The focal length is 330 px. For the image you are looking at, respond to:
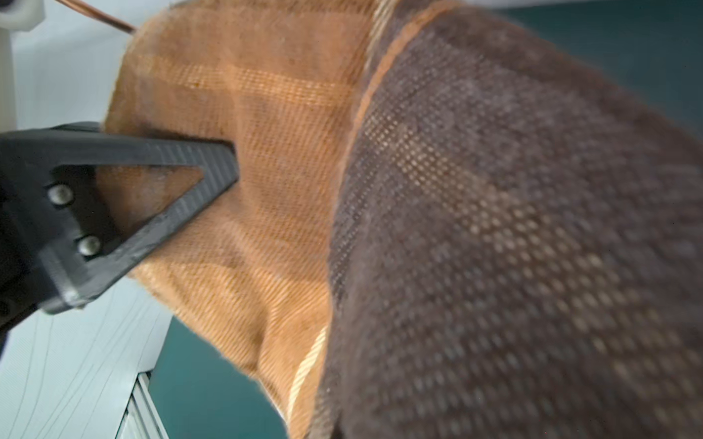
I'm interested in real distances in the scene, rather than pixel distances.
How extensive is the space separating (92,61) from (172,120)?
56.8 cm

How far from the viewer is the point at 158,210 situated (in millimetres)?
144

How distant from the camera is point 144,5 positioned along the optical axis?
56.9 cm

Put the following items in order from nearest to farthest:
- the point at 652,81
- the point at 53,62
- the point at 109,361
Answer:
1. the point at 652,81
2. the point at 53,62
3. the point at 109,361

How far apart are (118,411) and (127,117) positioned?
808 mm

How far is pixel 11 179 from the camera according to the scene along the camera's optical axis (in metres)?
0.124

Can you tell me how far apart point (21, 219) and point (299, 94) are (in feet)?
0.339

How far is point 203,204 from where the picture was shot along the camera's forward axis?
149 millimetres

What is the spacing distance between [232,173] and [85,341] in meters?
0.709

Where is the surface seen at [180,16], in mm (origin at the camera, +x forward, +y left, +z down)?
(147, 74, -84)

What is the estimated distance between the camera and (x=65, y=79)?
55.0 cm

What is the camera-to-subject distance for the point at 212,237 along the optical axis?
15.8 cm

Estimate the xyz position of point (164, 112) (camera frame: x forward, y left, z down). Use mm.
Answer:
(150, 80, -44)

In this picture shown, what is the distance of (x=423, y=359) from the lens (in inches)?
2.40

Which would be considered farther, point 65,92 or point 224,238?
point 65,92

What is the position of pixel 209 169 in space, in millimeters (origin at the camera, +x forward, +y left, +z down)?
(145, 59, -20)

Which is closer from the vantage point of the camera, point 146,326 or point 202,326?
point 202,326

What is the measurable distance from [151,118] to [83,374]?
73.3cm

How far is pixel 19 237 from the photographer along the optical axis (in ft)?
0.417

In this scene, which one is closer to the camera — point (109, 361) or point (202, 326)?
point (202, 326)

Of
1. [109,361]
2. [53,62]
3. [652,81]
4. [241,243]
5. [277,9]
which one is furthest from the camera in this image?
[109,361]

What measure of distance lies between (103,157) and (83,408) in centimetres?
79.4

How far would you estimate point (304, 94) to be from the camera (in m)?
0.120
